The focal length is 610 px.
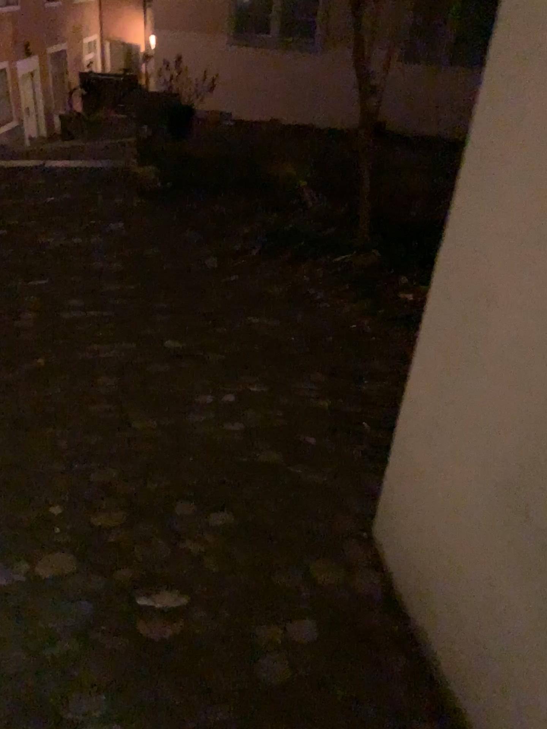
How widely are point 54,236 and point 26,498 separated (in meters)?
2.72

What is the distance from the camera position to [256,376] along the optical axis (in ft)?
8.46

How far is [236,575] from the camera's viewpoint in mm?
1595

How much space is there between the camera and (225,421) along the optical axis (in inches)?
88.3

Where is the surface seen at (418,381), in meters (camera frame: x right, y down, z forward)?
(0.34, 0.06, 1.40)

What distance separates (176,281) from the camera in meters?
3.50

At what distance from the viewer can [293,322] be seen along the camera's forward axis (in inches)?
124

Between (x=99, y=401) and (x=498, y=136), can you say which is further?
(x=99, y=401)

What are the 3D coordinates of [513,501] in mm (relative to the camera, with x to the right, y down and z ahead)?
(411, 247, 1038)

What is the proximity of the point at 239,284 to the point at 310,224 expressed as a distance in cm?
119

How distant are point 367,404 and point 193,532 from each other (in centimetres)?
100

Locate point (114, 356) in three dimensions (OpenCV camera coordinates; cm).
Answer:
(-68, 0, 262)

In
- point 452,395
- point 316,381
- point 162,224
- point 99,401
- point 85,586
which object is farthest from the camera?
point 162,224

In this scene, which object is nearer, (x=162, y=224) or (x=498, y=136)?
(x=498, y=136)

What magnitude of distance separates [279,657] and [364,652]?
0.20 meters

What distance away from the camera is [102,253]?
12.6 ft

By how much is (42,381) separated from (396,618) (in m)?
1.59

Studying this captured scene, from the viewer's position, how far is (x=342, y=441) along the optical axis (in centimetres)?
220

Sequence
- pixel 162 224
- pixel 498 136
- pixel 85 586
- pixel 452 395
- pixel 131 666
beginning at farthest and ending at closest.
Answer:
pixel 162 224 → pixel 85 586 → pixel 131 666 → pixel 452 395 → pixel 498 136

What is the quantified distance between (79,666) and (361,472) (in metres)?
1.06

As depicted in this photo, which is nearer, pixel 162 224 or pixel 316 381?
pixel 316 381

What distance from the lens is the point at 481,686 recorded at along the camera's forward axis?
1150 mm

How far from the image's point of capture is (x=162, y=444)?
6.82ft
